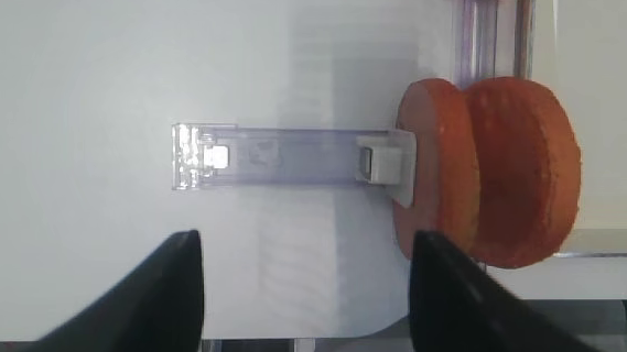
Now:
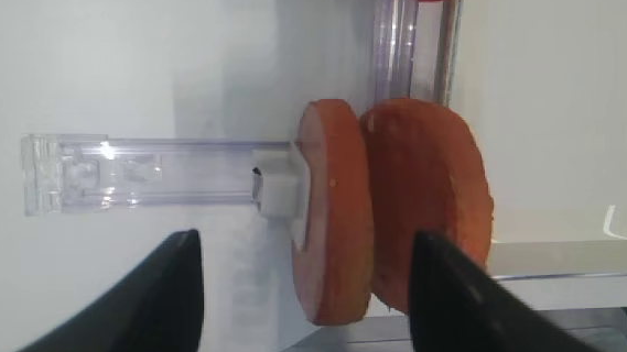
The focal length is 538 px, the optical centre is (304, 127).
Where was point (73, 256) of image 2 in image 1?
[205, 229]
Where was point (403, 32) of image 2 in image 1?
[484, 34]
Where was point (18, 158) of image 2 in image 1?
[167, 143]
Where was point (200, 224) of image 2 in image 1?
[310, 203]
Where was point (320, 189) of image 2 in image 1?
[427, 142]
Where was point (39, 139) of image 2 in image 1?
[184, 126]
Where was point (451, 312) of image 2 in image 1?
on the gripper
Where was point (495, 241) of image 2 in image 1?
[578, 227]
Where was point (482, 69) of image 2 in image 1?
[555, 67]
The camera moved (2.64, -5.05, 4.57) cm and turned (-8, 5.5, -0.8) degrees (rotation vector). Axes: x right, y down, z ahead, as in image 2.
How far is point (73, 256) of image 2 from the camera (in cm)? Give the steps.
Same point in image 1: (205, 229)
Lens distortion: small
Corrected for the turn = (205, 229) rotated by (8, -5.5, 0.8) degrees = (152, 152)
Disparity in y = 152 - 256 = -104 px
Pixels from centre = 152 - 127 = 25 px
Depth = (focal length * move down - pixels from centre * move ahead) / disparity = (538 * (-5.05) - 25 * 4.57) / (-104) = (-2716.9 - 114.25) / (-104) = -2831.15 / (-104) = 27.2 cm
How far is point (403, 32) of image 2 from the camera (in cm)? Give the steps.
Same point in image 1: (484, 34)
Lens distortion: small
Corrected for the turn = (484, 34) rotated by (8, -5.5, 0.8) degrees = (435, -40)
Disparity in y = -40 - 32 = -72 px
Pixels from centre = -40 - 127 = -167 px
Depth = (focal length * move down - pixels from centre * move ahead) / disparity = (538 * (-5.05) - (-167) * 4.57) / (-72) = (-2716.9 - (-763.19)) / (-72) = -1953.71 / (-72) = 27.1 cm
